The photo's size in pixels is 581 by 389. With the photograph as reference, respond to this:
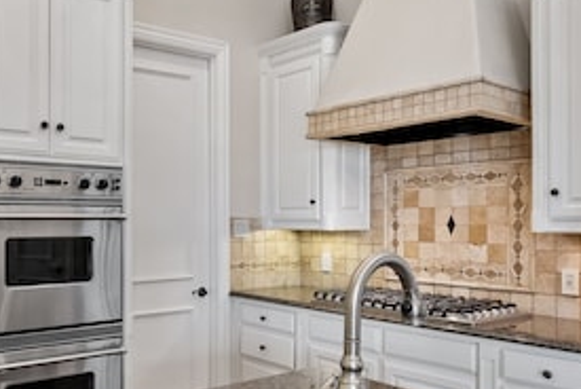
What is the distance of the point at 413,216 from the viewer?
3.67 metres

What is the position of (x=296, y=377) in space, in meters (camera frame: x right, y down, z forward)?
(0.01, 0.53, 1.84)

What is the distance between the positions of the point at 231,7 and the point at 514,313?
232 cm

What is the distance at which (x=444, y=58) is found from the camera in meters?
2.95

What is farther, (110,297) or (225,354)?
(225,354)

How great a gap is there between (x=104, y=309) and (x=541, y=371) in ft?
5.70

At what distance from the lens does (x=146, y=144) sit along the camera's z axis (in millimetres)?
3497

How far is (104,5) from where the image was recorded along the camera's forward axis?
8.98 feet

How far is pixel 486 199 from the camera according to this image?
11.1ft

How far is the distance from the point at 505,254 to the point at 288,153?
4.25 ft

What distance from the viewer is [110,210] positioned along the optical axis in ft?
8.88

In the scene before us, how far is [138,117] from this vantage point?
3450mm

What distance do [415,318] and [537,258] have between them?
6.87 ft

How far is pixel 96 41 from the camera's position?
106 inches

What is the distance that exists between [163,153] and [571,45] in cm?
202

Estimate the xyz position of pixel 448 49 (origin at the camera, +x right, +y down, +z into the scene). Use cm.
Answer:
(66, -63, 295)

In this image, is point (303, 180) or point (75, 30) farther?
point (303, 180)

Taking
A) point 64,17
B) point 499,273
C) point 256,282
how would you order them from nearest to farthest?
point 64,17, point 499,273, point 256,282

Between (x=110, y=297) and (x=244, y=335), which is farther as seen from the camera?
(x=244, y=335)

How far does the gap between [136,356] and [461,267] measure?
70.8 inches

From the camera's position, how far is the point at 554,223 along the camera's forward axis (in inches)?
108

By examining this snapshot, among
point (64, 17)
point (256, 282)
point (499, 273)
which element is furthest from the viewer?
point (256, 282)

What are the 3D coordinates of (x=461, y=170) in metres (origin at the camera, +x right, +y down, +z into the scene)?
(0.85, -0.12, 3.48)
